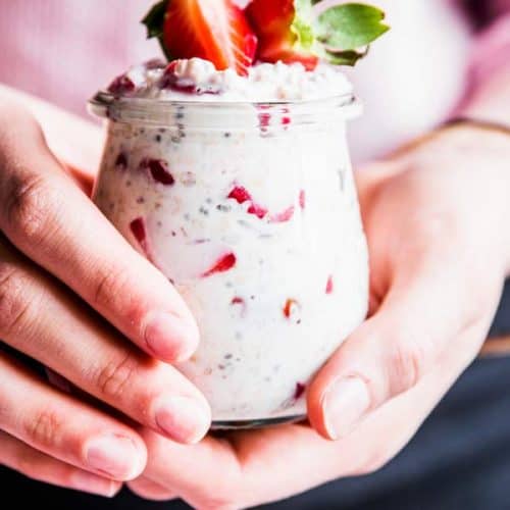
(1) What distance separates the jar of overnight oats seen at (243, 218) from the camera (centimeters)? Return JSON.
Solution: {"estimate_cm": 39.1}
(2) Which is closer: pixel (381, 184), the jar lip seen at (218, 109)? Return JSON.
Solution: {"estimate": "jar lip seen at (218, 109)"}
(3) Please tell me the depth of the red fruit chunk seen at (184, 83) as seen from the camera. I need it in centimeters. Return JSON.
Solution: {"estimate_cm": 38.9}
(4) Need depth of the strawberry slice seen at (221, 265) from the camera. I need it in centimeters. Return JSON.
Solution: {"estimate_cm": 39.3}
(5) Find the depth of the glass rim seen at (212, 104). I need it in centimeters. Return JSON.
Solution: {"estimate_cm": 38.3}
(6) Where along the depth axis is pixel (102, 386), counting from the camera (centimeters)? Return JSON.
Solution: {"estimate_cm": 39.5}
